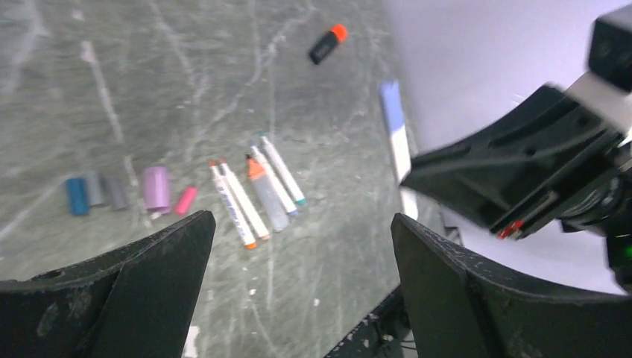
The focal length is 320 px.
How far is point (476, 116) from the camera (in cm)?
69.7
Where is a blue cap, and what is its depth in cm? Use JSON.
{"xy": [75, 195], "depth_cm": 26.9}
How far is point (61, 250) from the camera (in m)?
0.263
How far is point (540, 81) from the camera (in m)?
0.605
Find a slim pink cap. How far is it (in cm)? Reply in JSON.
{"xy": [185, 201], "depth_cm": 33.2}
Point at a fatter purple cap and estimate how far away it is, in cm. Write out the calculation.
Position in the image: (156, 187)
Edges: (155, 166), (157, 210)
Apparent size = sqrt((157 - 155)^2 + (210 - 166)^2) = 44 px
Real size: about 4.2 cm
Depth = focal length * real size / apparent size = 320 * 4.2 / 44 = 30.5 cm
